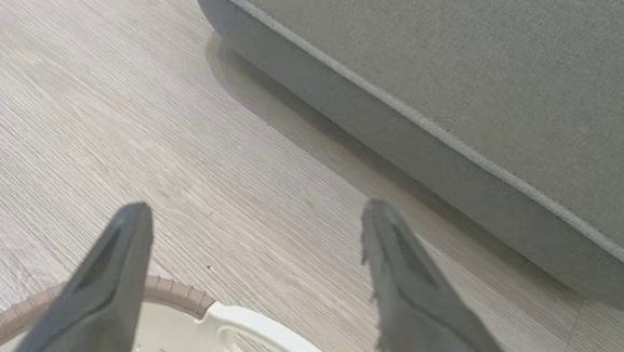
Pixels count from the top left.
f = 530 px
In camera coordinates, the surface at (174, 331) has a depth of 10 in.
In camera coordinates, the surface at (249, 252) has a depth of 18 in.
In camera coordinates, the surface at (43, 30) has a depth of 22 in.
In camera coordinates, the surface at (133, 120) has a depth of 20 in.
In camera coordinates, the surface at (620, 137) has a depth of 14 in.
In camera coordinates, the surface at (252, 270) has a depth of 18 in.
